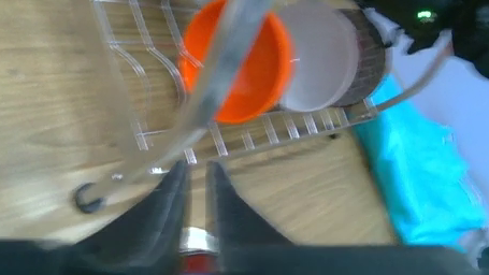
- In this image, should the gripper shift left or right to narrow the gap between itself and the orange bowl at (x=262, y=78)?
- right
- Is the gripper's fingertip position past the orange bowl at (x=262, y=78) after moving 100 mm forward?
- no
